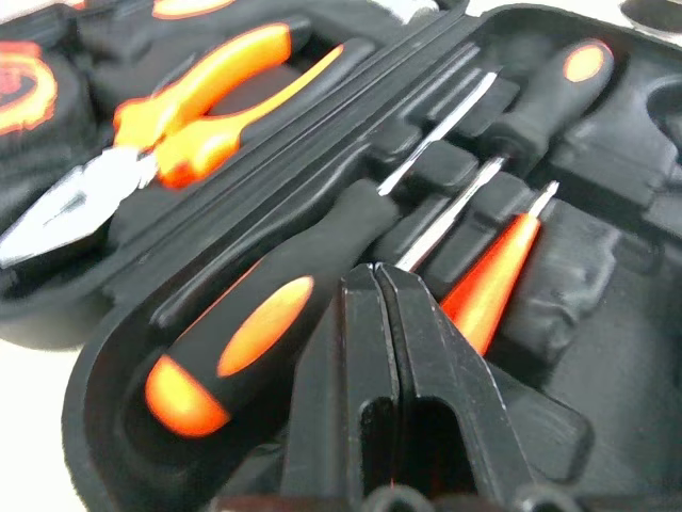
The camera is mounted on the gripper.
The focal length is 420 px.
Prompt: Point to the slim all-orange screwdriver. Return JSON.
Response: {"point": [492, 281]}

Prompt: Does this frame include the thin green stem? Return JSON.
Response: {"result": false}

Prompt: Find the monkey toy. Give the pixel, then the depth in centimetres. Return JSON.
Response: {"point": null, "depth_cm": null}

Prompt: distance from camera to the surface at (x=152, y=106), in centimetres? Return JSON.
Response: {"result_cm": 14.1}

